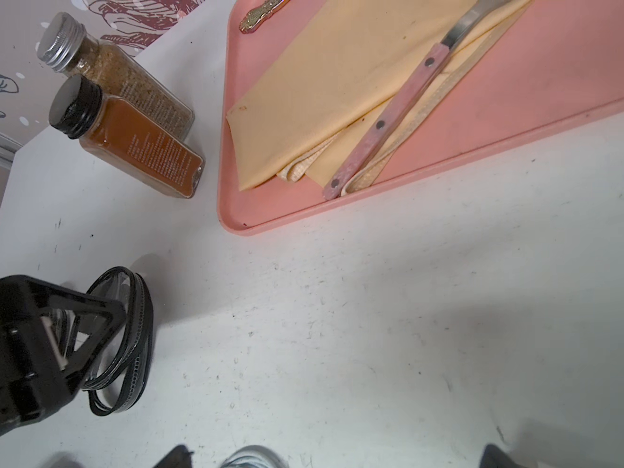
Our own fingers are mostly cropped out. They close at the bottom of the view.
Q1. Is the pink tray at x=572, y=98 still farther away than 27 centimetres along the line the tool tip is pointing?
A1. No

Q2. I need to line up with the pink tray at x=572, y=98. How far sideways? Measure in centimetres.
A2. Right 12.7 centimetres

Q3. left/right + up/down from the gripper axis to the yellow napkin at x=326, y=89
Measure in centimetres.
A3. Left 0.9 centimetres, up 10.1 centimetres

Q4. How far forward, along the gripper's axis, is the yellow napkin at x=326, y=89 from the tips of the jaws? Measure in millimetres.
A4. Approx. 219 millimetres

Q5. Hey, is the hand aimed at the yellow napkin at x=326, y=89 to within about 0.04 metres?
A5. No

